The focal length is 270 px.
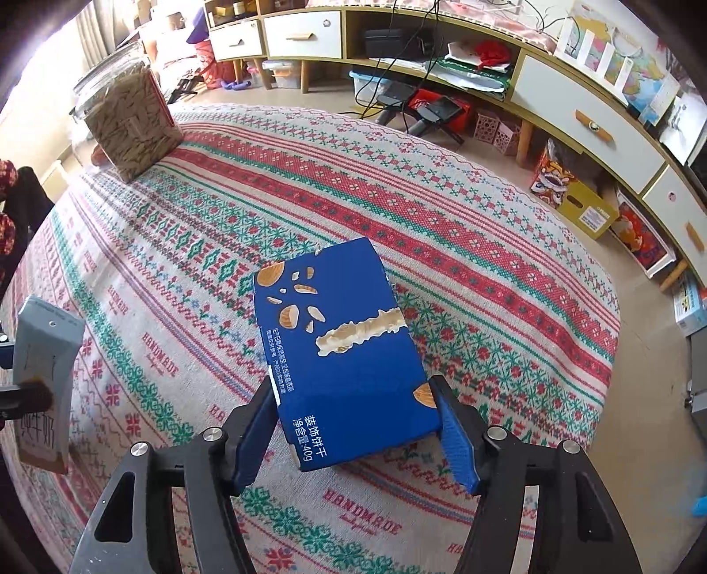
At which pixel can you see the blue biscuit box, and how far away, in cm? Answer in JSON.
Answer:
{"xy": [345, 353], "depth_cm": 10.2}

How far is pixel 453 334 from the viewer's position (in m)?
0.129

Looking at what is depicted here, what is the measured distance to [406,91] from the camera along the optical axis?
0.617m

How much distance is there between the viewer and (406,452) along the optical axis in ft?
0.356

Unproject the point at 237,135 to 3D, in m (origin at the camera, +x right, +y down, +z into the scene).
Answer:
(-0.109, -0.162, 0.196)

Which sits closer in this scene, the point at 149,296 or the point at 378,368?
the point at 378,368

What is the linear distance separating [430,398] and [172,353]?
13.5 centimetres

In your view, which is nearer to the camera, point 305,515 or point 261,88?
point 305,515

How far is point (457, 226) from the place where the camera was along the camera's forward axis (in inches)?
6.12

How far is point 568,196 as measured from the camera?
0.531 meters

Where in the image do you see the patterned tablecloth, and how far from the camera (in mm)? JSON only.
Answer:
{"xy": [398, 212], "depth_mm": 159}

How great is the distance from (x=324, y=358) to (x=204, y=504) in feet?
0.221

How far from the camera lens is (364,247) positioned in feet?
0.398

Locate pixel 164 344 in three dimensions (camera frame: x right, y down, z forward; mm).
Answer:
(-111, 20, 129)

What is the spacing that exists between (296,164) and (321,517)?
0.219 meters

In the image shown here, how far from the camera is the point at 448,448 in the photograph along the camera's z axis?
0.085 metres

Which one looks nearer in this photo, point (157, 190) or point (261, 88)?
point (157, 190)

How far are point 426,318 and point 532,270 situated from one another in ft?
0.269

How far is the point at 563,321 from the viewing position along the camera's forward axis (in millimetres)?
133
